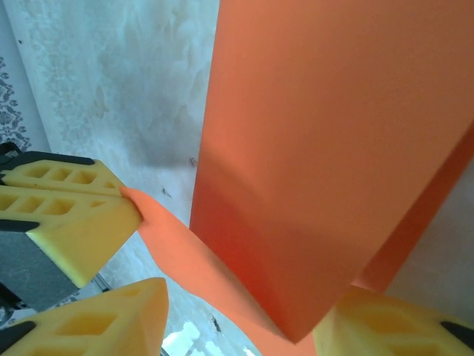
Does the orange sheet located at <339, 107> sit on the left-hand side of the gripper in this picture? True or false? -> false
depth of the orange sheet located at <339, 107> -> 80 mm
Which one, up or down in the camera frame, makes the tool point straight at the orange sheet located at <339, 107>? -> up
